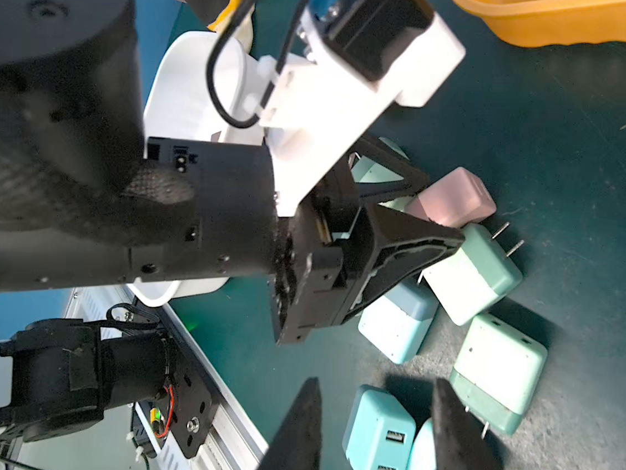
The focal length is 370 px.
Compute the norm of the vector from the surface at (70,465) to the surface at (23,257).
Close to 0.597m.
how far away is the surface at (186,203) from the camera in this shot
Maybe 0.142m.
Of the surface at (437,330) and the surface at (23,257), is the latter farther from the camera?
No
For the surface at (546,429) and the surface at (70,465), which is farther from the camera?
The farther one is the surface at (70,465).
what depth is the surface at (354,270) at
Looks like 0.158m.
